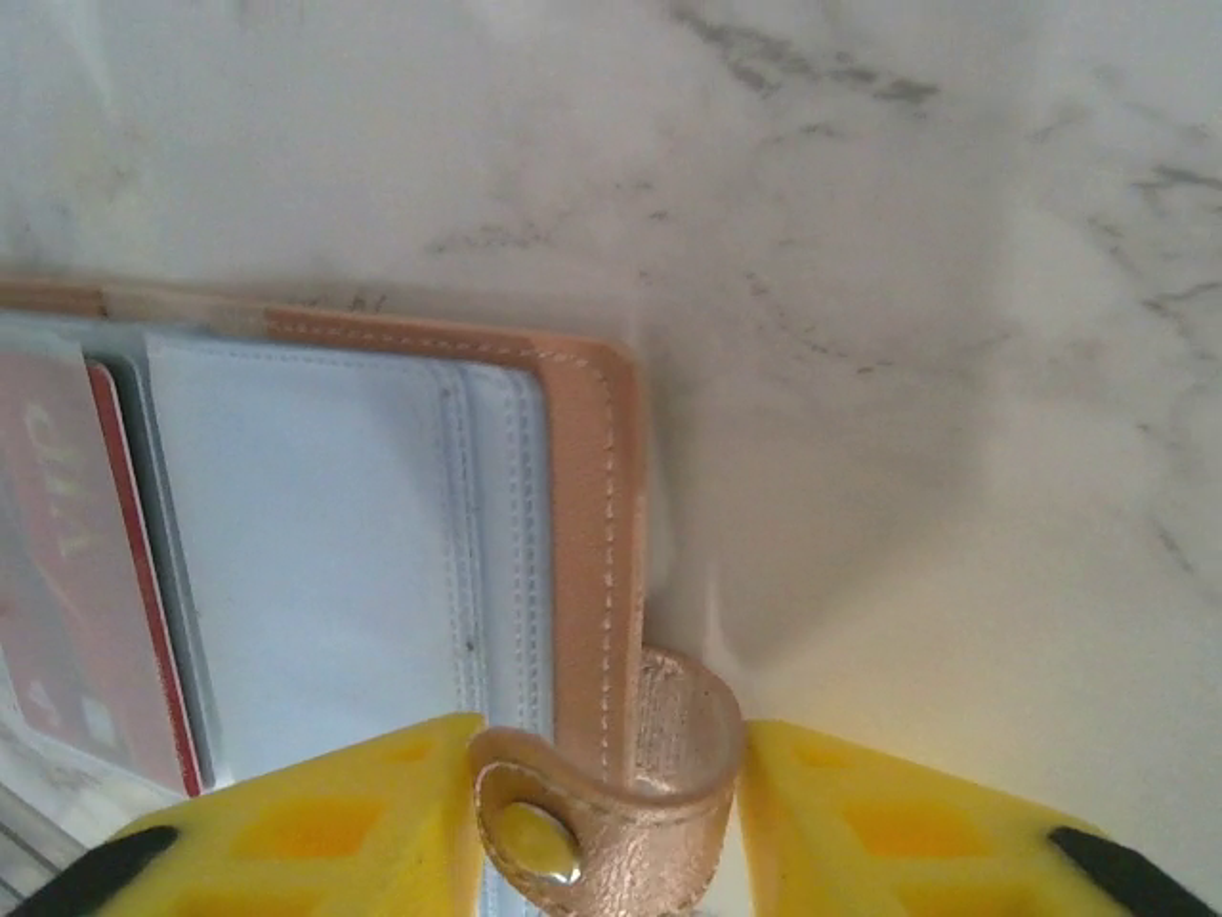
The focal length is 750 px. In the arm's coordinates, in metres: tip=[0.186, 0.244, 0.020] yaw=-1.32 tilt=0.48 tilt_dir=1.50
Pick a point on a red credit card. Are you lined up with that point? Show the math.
Red credit card: pixel (83, 619)
Where the gripper would land: (615, 754)
Error right in the picture ≈ -0.111 m
Error up in the picture ≈ -0.007 m (measured parallel to the ground, though from here the point appears above the landing spot)
Picture right, in the arm's axes = (cos(yaw), sin(yaw)) = (cos(-1.32), sin(-1.32)) = (0.248, -0.969)
Picture up, in the arm's axes = (-sin(yaw), cos(yaw)) = (0.969, 0.248)
Move = error right × picture right + error up × picture up = -0.111 × (0.248, -0.969) + (-0.007) × (0.969, 0.248) = (-0.034, 0.106) m
New position = tip + move = (0.186, 0.244) + (-0.034, 0.106) = (0.152, 0.350) m
Distance to move = √((-0.034)² + 0.106²) = 0.111 m
Lined up (within 0.02 m)? 0.111 ≥ 0.02, so no
